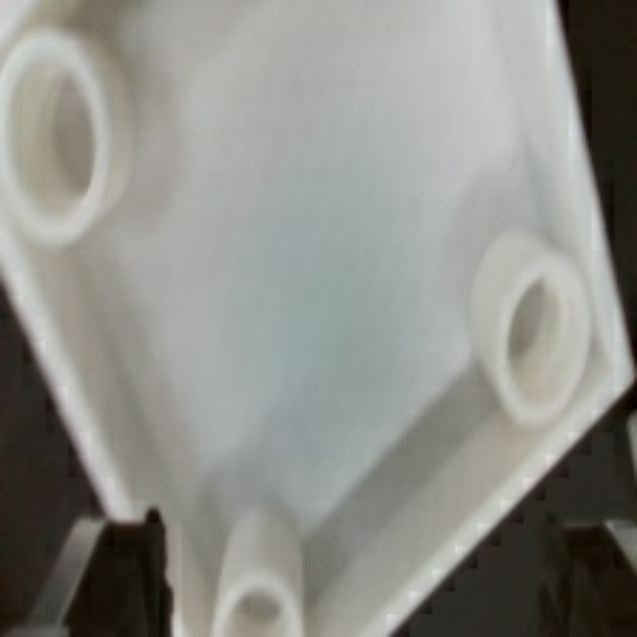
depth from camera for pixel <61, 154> 155 millimetres
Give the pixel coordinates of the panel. <300, 285>
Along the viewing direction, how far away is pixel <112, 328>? 166 millimetres
